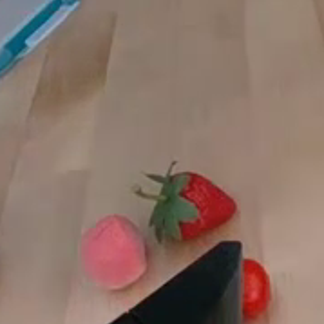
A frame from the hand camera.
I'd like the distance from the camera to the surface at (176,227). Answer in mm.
Approximately 270mm.

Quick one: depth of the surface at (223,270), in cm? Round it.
Approximately 9cm.

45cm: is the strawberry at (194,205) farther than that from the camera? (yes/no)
No.

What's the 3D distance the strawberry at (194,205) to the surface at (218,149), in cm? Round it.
Approximately 6cm.

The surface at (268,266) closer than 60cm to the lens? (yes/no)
Yes.

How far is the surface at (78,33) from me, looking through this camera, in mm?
Approximately 434mm.

